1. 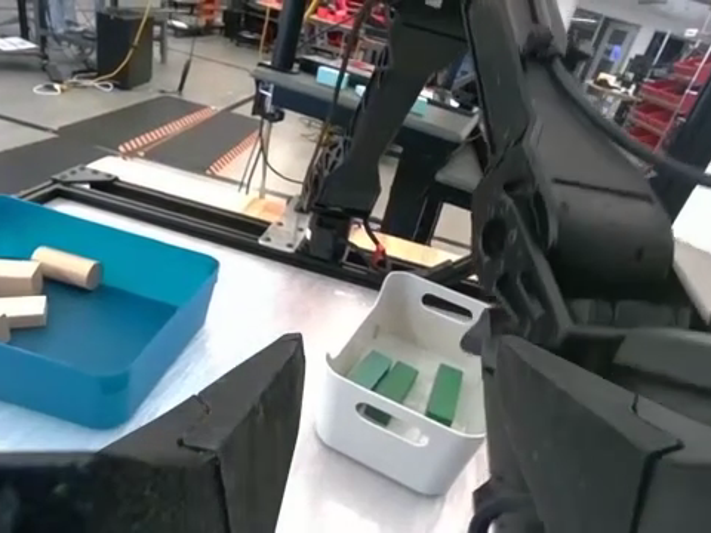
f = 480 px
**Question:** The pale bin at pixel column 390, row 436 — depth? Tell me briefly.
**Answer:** Close to 0.356 meters.

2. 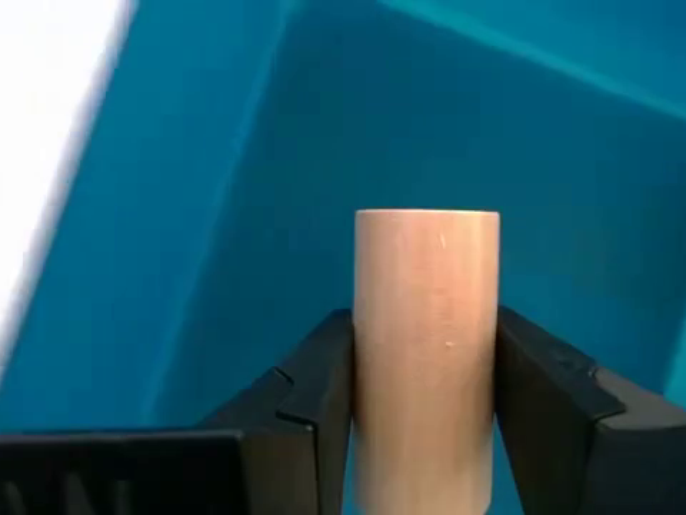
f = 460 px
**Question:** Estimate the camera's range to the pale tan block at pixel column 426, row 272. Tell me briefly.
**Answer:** 0.083 meters.

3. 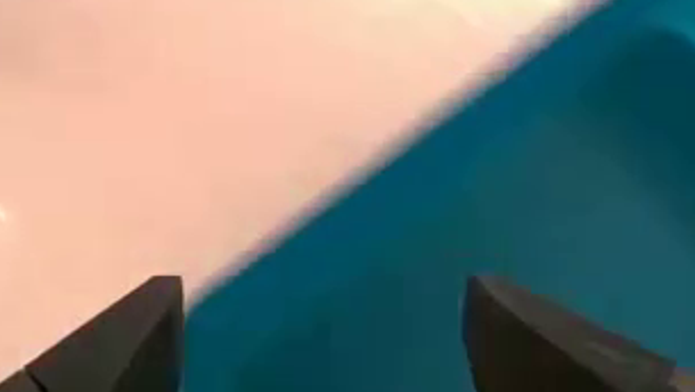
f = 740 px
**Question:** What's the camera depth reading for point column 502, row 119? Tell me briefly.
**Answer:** 0.283 meters, roughly.

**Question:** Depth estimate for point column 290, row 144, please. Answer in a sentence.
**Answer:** I'd say 0.282 meters.

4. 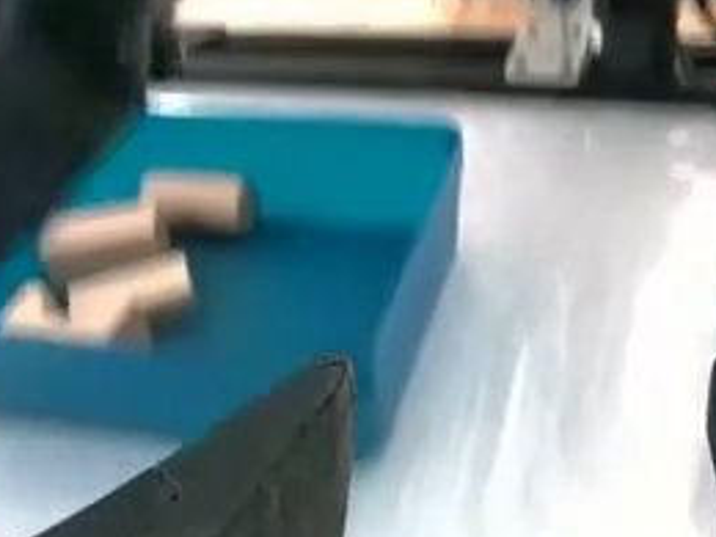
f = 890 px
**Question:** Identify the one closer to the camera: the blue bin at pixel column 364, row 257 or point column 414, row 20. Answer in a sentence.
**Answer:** The blue bin at pixel column 364, row 257 is closer to the camera.

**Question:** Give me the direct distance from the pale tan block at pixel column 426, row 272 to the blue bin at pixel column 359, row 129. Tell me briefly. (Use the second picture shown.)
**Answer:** Best guess: 0.085 meters.

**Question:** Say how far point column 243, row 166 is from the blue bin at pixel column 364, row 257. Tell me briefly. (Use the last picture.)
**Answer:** 0.091 meters

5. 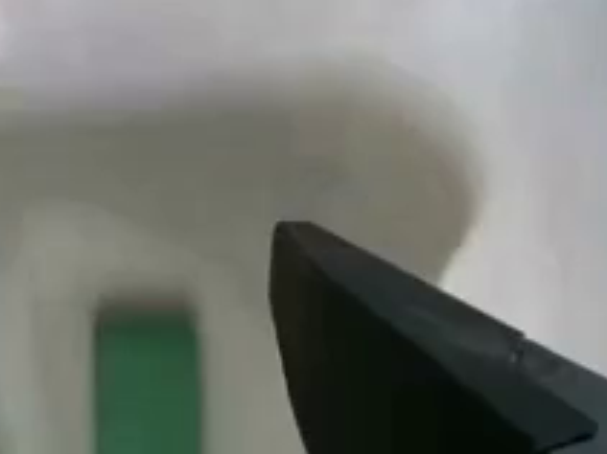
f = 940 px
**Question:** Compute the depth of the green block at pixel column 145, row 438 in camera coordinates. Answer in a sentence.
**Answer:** I'd estimate 0.220 meters.

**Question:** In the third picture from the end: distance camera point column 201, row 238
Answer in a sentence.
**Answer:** Point column 201, row 238 sits about 0.266 meters away.

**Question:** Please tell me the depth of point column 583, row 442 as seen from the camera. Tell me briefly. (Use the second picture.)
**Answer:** Somewhere near 0.062 meters.

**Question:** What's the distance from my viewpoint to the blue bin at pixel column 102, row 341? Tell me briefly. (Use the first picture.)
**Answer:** 0.436 meters or so.

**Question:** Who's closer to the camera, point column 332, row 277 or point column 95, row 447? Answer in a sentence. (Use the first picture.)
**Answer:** It looks like point column 95, row 447 is nearer.

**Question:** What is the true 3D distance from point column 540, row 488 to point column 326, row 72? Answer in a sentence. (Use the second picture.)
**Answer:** It comes to 0.133 meters.

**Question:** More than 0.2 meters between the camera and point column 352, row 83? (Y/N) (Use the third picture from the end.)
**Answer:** Y

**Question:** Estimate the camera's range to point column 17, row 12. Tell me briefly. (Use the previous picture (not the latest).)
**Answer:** Close to 0.301 meters.

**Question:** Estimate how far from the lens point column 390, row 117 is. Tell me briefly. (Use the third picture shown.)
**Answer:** Roughly 0.290 meters.

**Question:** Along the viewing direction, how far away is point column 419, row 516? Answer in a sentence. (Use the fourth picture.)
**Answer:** The camera is 0.364 meters from point column 419, row 516.

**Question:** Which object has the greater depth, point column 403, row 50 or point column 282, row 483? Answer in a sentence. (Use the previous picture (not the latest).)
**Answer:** Point column 403, row 50 is more distant.

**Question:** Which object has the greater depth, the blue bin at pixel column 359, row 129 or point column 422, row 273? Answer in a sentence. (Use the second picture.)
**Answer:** The blue bin at pixel column 359, row 129 is the farther one.

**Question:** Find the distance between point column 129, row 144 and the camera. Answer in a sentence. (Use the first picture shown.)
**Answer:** It's about 2.981 meters away.

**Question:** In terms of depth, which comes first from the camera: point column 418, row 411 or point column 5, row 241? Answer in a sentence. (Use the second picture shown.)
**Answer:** Point column 418, row 411 is closer.

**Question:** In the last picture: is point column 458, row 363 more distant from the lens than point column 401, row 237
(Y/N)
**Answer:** N

